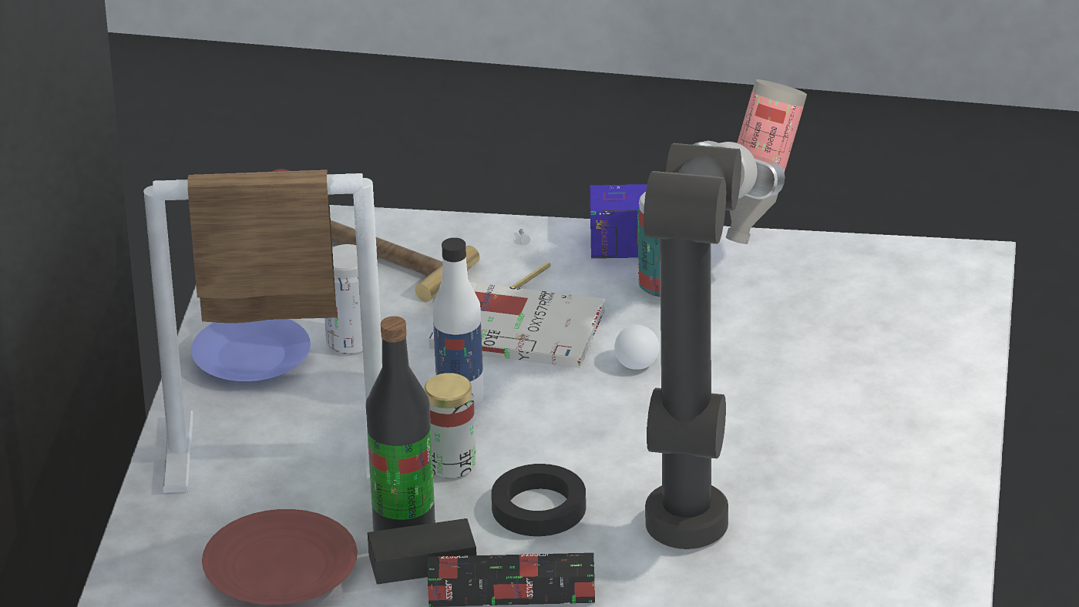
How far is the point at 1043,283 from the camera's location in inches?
271.10

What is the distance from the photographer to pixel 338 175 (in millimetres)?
4708

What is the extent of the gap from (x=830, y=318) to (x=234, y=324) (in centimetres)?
77.8

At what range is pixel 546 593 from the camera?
15.286ft

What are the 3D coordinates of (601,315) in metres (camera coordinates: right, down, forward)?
(0.081, 0.016, 5.163)

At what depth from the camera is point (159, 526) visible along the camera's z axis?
4812 millimetres

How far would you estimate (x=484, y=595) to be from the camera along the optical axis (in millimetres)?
4660

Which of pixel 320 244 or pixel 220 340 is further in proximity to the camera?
pixel 220 340

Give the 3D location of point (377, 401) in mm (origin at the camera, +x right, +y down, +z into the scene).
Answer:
(-192, 116, 4669)

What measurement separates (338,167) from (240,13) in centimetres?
50.7

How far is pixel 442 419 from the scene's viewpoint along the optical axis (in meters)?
4.821

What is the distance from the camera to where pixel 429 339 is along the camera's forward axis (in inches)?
200.93

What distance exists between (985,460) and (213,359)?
3.288 feet

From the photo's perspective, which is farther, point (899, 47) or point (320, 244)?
point (899, 47)

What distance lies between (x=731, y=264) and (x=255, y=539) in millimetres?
840

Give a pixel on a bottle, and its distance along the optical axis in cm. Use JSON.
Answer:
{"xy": [458, 320], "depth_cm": 492.3}

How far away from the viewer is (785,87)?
5.120 meters

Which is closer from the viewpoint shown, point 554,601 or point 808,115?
point 554,601
